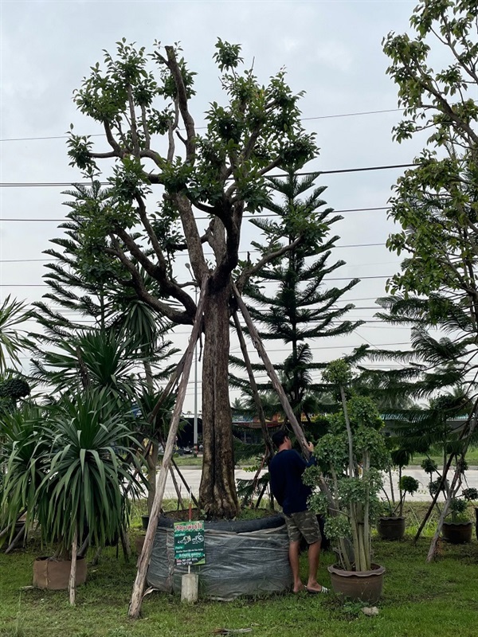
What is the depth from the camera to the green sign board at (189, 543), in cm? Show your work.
Opposite edges: (189, 521), (189, 566)
Physical size across the view ≈ 39.2 cm
Apparent size = 566 − 521 = 45 px
Focal length ≈ 610 px
Distance from the camera = focal length × physical size ÷ apparent size = 610 × 39.2 ÷ 45 = 531.4 cm
